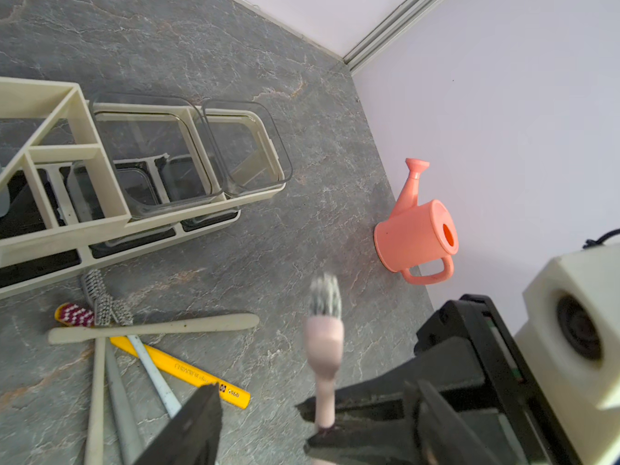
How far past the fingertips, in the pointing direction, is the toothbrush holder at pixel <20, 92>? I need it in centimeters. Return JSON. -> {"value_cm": 11.2}
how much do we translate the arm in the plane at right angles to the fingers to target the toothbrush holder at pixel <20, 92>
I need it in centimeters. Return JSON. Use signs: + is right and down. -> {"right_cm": -15.0, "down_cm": -7.3}
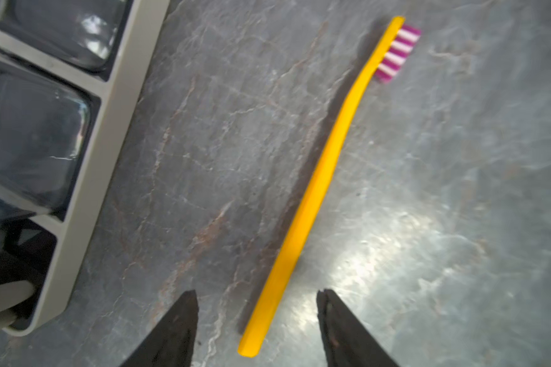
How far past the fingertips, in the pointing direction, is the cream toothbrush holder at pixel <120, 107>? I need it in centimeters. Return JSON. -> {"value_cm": 6.1}
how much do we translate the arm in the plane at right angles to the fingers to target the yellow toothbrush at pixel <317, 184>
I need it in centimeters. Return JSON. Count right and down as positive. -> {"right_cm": 3.2, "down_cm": -4.1}
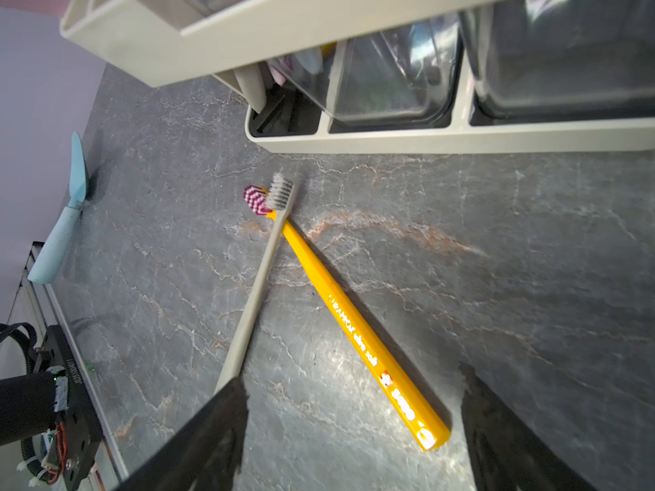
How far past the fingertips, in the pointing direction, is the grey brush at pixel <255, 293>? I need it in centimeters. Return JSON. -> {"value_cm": 8.7}
